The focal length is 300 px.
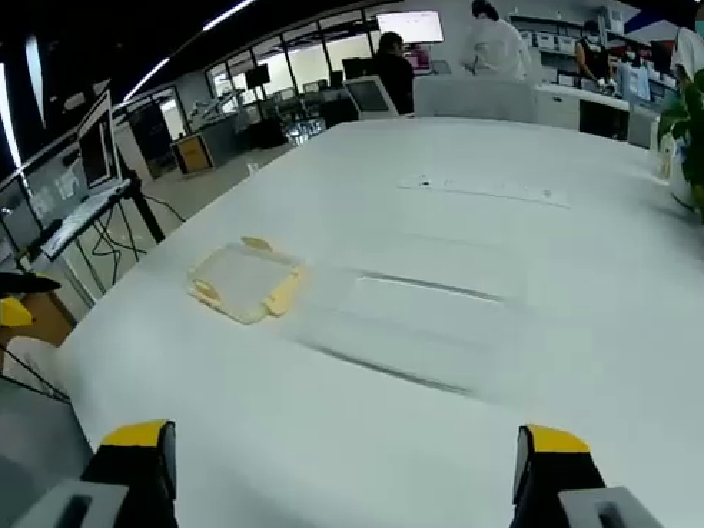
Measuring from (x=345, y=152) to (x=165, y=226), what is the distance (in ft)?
10.180

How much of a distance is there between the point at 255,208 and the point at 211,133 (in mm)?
4854

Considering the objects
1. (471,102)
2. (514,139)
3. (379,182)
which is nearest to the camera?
(379,182)

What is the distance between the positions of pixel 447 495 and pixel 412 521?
28mm

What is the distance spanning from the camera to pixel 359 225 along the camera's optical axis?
428 mm

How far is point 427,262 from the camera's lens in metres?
0.333

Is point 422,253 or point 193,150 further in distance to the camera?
point 193,150

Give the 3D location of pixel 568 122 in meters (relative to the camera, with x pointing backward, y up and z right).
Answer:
(-1.833, 1.217, 1.807)

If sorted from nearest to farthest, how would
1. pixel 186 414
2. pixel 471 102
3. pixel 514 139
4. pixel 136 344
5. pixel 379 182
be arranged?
pixel 186 414
pixel 136 344
pixel 379 182
pixel 514 139
pixel 471 102

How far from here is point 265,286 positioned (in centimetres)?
35.6

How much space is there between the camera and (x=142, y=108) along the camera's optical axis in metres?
4.553

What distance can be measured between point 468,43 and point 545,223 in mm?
2204

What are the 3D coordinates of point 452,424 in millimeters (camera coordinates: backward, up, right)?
(-184, -113, 73)

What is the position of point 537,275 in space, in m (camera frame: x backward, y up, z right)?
(-0.280, -0.009, 0.199)

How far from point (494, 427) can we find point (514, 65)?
2329 mm

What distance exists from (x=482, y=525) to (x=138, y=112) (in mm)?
7136

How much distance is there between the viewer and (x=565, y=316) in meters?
0.230

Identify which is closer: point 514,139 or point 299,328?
point 299,328

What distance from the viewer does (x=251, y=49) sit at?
4.896 m

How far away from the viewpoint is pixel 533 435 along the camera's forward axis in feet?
0.252

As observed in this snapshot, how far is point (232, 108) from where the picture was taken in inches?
193.13

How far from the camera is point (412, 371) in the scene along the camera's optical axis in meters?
0.228

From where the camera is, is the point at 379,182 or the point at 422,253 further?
the point at 379,182
